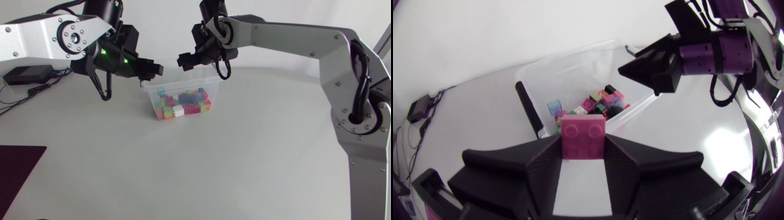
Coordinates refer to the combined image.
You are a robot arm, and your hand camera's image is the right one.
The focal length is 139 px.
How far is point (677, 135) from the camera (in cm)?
34.9
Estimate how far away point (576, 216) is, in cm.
22.3
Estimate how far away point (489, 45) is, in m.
0.430
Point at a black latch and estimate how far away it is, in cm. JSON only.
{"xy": [529, 110], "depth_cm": 18.5}
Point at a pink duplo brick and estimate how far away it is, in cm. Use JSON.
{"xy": [583, 131], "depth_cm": 9.1}
